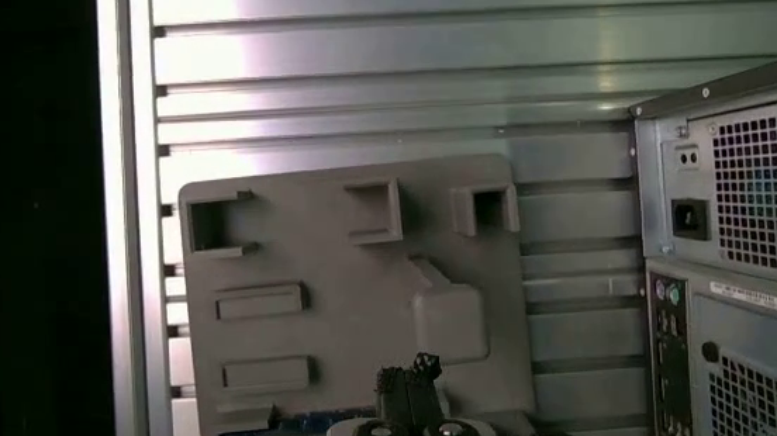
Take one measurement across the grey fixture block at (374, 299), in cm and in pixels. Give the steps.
Real size ≈ 21.8 cm
Edges: (189, 320), (523, 284)
Apparent size = √((523 - 189)² + (320 - 284)²) = 336 px
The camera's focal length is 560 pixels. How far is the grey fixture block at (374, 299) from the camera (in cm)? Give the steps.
Depth = focal length · real size / apparent size = 560 · 21.8 / 336 = 36.3 cm
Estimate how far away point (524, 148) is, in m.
0.372
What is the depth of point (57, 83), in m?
1.138
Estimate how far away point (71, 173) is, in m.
1.136
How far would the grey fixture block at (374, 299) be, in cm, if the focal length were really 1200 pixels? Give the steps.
Depth = focal length · real size / apparent size = 1200 · 21.8 / 336 = 77.9 cm
